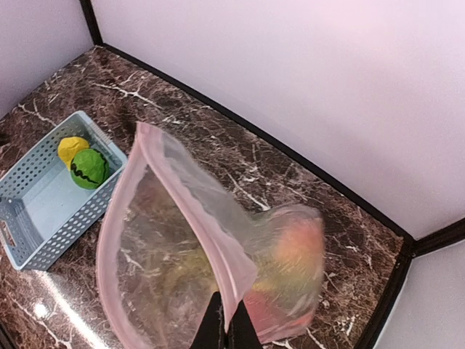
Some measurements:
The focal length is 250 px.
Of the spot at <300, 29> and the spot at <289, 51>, the spot at <300, 29> is higher.
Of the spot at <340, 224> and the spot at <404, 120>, the spot at <404, 120> is higher.
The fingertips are 0.334 m off the work surface.
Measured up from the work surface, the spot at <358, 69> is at 0.243 m.
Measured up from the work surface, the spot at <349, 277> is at 0.000 m.
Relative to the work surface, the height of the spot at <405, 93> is 0.255 m.
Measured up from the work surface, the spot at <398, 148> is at 0.159 m.
